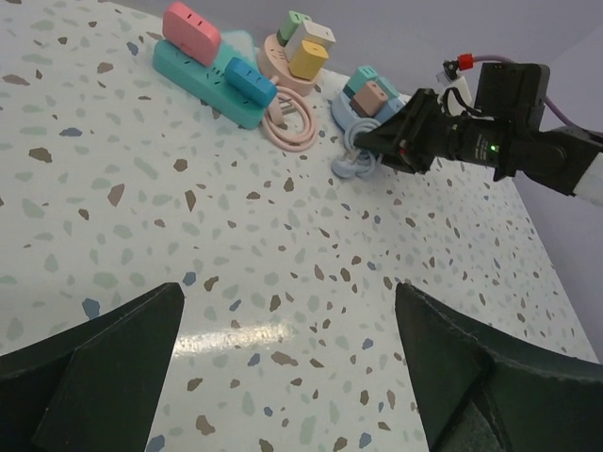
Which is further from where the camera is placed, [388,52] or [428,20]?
[388,52]

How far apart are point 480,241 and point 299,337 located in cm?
43.4

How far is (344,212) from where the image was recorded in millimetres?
520

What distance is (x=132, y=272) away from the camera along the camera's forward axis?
0.342m

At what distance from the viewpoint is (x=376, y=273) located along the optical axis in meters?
0.500

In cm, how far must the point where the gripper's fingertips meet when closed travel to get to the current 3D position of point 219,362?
23.5

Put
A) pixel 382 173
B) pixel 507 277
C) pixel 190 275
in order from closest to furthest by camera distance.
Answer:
1. pixel 190 275
2. pixel 382 173
3. pixel 507 277

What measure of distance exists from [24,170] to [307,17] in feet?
1.412

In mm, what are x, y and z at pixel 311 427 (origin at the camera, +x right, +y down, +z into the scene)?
(4, 198, 365)

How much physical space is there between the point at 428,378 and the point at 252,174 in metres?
0.387

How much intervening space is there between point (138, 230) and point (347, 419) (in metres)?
0.291

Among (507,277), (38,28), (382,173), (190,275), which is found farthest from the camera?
(507,277)

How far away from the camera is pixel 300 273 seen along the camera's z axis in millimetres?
438

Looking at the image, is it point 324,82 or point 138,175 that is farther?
point 324,82

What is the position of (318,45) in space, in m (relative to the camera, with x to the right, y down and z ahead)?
(0.016, -0.266, 0.530)

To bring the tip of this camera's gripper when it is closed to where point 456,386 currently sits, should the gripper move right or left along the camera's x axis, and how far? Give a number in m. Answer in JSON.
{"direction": "right", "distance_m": 0.045}

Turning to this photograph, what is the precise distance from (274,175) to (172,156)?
12.9cm

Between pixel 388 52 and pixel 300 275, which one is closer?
pixel 300 275

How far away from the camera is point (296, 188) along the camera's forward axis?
19.39 inches

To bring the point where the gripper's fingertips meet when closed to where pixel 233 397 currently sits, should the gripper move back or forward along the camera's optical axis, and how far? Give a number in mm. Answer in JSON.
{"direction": "forward", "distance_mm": 192}

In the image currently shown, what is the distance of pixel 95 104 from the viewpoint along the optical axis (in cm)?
39.6

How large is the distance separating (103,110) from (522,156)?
460 mm

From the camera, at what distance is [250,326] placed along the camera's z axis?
1.241ft

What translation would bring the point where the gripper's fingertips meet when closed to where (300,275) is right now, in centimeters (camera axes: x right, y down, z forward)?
(-0.1, 3.1, 28.8)

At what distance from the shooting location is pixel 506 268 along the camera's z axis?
0.675 m

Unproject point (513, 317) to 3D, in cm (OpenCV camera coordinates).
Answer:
(35.3, 15.2, 62.2)

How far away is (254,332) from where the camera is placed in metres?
0.377
